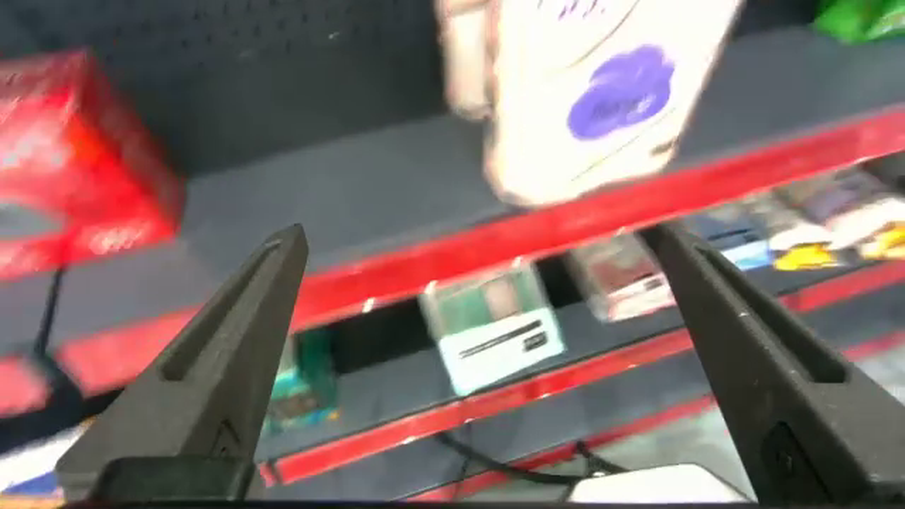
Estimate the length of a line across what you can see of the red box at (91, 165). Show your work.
Actual size ≈ 14.2 cm
Edges: (91, 58), (91, 256)
Size in the image = 256 - 58 = 198 px
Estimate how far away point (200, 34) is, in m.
0.453
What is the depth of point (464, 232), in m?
0.357
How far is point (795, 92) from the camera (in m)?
0.409
